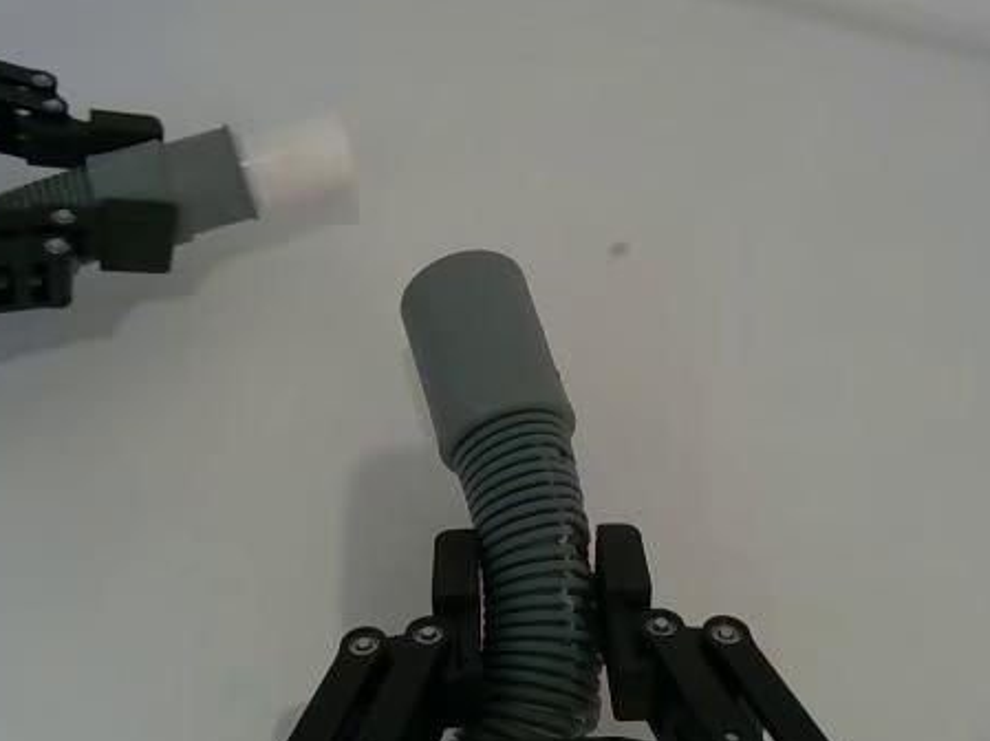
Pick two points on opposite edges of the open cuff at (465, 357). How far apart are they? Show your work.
Actual span ≈ 2.8 cm
Edge pixels: (417, 372), (544, 333)
Span in the image = √((544 − 417)² + (372 − 333)²) = 133 px
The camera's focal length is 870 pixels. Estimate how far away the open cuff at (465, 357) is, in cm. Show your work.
Depth = focal length × actual span ÷ span in the image = 870 × 2.8 ÷ 133 = 18.3 cm
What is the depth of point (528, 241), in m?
0.24
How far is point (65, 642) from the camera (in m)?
0.19
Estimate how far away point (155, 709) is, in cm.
18.0
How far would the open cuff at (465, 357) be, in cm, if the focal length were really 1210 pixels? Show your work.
Depth = focal length × actual span ÷ span in the image = 1210 × 2.8 ÷ 133 = 25.5 cm
